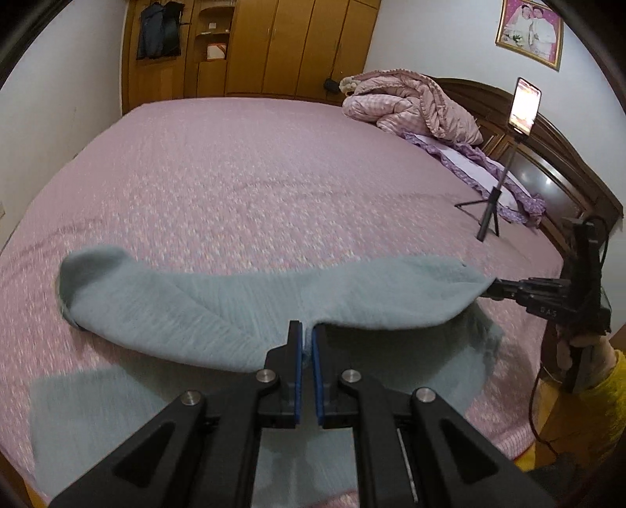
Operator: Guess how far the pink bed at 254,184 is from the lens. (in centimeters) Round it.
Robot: Somewhere near 42 cm.
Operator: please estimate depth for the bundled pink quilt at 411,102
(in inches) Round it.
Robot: The camera is 38 in from the bundled pink quilt at 411,102.
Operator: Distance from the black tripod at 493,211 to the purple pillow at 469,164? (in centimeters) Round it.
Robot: About 56 cm, straight-line.
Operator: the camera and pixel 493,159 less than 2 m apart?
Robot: Yes
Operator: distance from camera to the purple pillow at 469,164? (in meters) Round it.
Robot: It's about 0.86 m away.
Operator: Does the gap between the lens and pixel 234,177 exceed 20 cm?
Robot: Yes
